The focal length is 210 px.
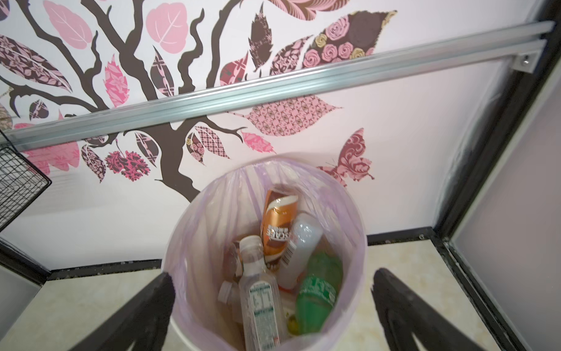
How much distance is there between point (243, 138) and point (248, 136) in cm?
1.1

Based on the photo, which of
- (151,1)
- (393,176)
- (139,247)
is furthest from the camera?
(139,247)

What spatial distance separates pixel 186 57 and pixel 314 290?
1.268 feet

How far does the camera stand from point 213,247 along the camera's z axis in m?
0.375

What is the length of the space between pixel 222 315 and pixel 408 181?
47.9 cm

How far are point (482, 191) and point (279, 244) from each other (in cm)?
44.2

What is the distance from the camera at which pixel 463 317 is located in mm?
430

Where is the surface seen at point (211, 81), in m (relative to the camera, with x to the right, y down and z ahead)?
(-0.115, -0.146, 0.331)

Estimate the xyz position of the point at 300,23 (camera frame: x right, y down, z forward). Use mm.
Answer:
(28, -204, 285)

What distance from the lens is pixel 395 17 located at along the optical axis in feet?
0.943

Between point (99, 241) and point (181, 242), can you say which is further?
point (99, 241)

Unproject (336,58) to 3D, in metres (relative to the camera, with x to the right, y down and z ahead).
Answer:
(0.087, -0.173, 0.319)

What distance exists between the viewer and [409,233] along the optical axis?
0.583 metres

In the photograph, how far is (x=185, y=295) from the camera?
0.275 metres

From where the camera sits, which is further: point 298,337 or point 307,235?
point 307,235

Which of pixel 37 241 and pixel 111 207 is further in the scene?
pixel 37 241

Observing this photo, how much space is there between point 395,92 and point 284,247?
0.324m

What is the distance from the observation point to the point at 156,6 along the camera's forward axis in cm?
26.0

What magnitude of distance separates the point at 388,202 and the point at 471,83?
286 mm

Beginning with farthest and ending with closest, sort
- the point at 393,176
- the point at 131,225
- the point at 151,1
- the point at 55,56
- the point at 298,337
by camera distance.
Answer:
the point at 131,225, the point at 393,176, the point at 55,56, the point at 151,1, the point at 298,337

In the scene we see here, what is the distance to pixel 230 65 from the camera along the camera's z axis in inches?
12.42

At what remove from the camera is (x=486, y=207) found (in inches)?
17.94

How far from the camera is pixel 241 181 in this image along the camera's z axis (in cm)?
38.1
